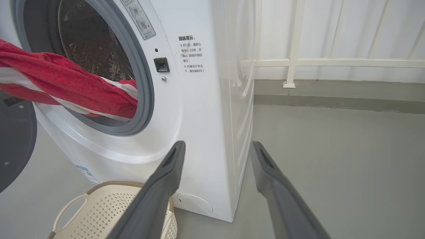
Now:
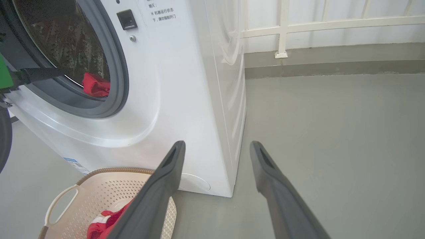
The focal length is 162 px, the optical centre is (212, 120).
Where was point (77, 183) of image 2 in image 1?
[87, 192]
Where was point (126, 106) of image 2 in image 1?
[146, 128]
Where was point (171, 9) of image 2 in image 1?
[201, 65]
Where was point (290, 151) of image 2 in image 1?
[292, 182]
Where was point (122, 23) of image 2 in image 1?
[156, 66]
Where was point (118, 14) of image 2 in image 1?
[155, 59]
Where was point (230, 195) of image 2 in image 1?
[231, 219]
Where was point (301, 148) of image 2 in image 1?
[303, 180]
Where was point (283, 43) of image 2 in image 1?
[292, 74]
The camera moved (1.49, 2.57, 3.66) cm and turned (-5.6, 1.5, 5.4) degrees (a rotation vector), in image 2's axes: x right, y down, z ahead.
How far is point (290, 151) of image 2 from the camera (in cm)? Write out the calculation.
Same point in image 1: (292, 182)
Lens distortion: small
Corrected for the turn = (292, 182) rotated by (5.6, -1.5, -5.4) degrees = (289, 157)
Shift in y = 157 - 151 = 6 px, too small to triangulate
Estimated depth ≈ 52.4 cm
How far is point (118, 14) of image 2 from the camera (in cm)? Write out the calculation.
Same point in image 1: (155, 59)
Lens distortion: too large to triangulate
Estimated depth ≈ 19.3 cm
